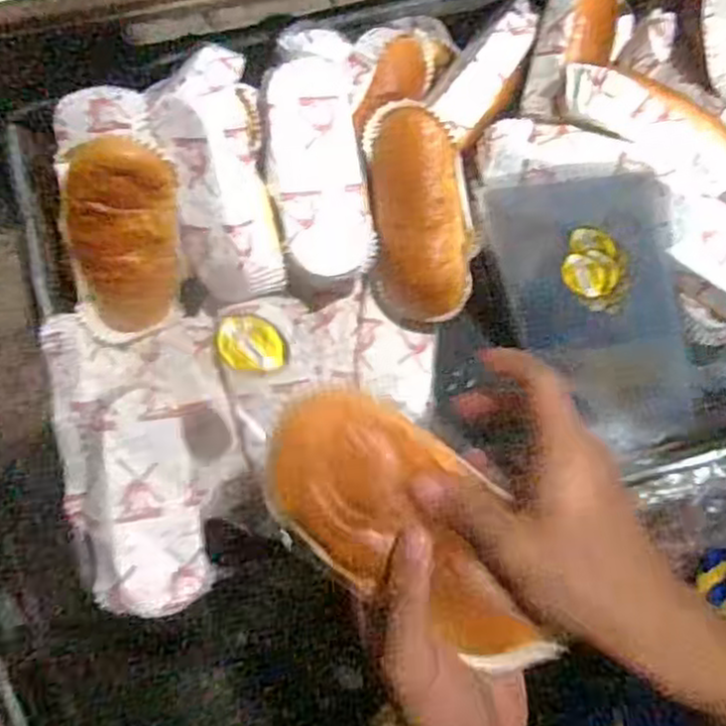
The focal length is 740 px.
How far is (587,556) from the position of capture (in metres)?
0.310

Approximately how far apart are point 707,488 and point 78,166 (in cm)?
48.6

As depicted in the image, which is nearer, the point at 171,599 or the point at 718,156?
the point at 718,156

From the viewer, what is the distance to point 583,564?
31.0 centimetres

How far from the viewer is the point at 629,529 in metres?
0.315

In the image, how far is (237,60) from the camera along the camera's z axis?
1.707 ft

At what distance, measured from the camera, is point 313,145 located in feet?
1.527

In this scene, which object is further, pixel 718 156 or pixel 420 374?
pixel 420 374

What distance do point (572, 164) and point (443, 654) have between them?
0.943 feet

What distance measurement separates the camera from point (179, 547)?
50.8 cm

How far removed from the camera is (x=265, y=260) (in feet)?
1.647

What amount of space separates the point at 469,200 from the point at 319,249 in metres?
0.105

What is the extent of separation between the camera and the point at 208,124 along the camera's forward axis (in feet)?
1.489

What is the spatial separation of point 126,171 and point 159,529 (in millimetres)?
225

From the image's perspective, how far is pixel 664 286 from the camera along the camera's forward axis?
0.537 m

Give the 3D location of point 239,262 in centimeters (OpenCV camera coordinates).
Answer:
(-7.7, -7.0, 49.0)

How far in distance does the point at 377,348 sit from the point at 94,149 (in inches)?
9.06

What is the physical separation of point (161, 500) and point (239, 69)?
0.982ft

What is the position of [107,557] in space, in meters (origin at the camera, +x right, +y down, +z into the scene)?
(-0.152, 0.113, 0.500)

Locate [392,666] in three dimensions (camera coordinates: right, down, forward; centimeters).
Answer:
(1.5, 11.6, 31.1)
